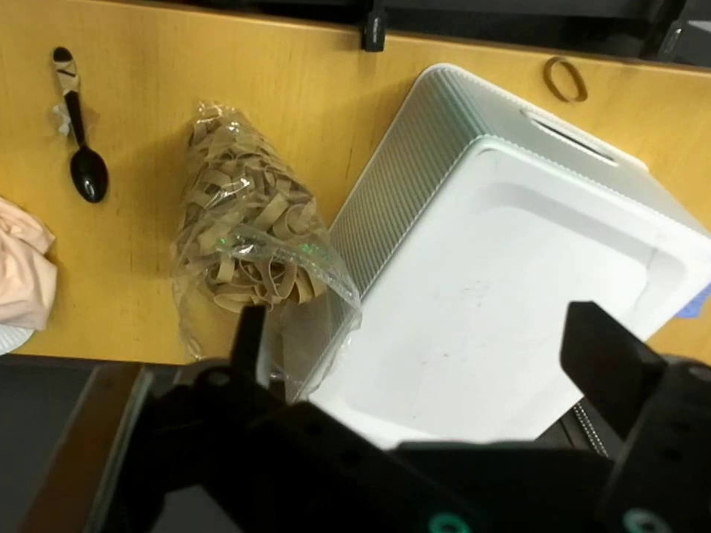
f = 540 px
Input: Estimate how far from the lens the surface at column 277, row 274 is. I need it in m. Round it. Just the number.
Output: 0.45
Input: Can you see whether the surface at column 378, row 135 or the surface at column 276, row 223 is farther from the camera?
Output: surface at column 378, row 135
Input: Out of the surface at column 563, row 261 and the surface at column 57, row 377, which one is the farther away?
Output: surface at column 57, row 377
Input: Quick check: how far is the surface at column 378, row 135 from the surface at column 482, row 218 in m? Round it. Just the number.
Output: 0.17
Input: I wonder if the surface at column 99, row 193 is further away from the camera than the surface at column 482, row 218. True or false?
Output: true
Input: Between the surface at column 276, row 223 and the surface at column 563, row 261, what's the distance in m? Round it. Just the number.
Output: 0.25
